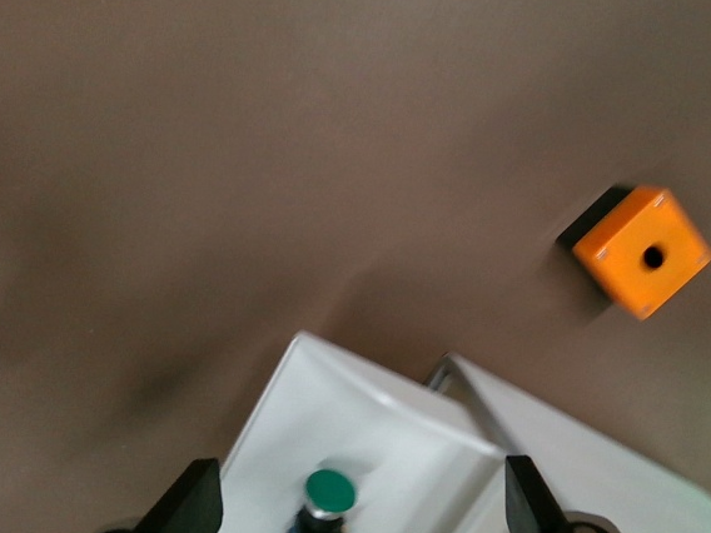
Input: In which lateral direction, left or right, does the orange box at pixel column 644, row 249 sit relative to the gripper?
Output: Right, as far as I can tell.
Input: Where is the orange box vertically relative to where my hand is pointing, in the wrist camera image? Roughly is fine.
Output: Nudge it 7 cm up.
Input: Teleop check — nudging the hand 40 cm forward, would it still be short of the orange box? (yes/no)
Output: no
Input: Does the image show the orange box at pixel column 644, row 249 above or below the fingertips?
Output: In the image, the orange box at pixel column 644, row 249 is above the fingertips.
